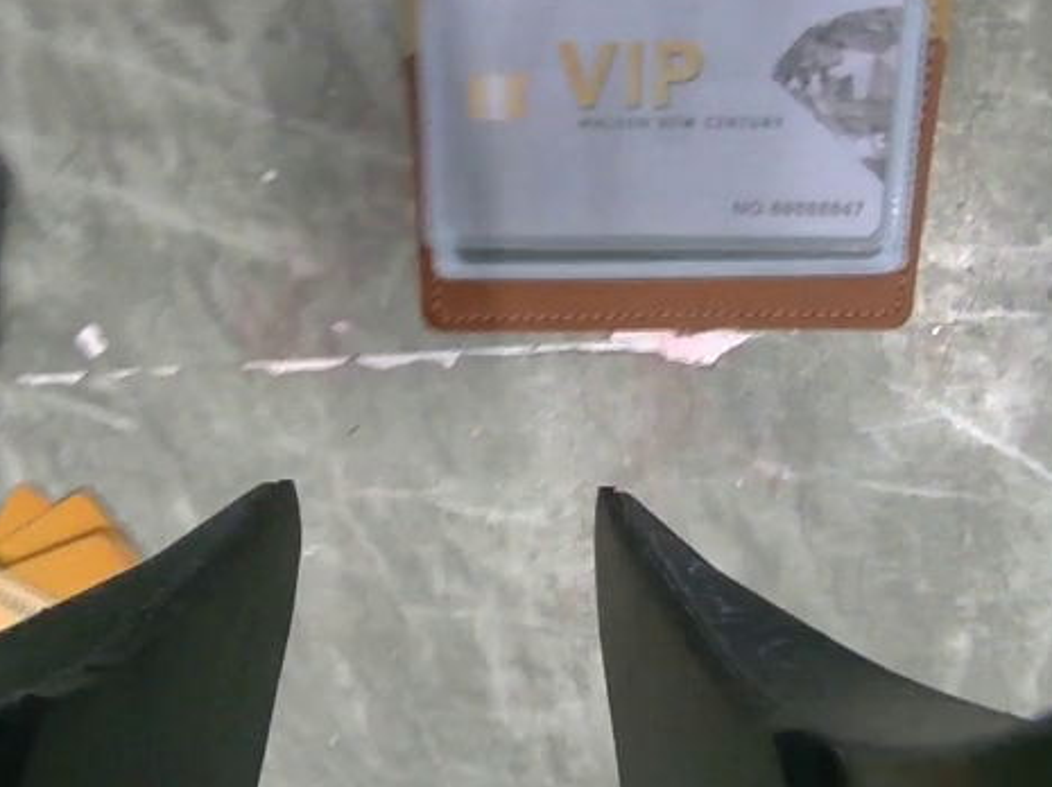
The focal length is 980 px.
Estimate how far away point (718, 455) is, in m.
0.223
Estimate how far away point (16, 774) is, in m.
0.063
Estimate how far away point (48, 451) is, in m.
0.243
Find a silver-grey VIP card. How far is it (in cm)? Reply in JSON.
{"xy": [668, 93], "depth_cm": 18.6}
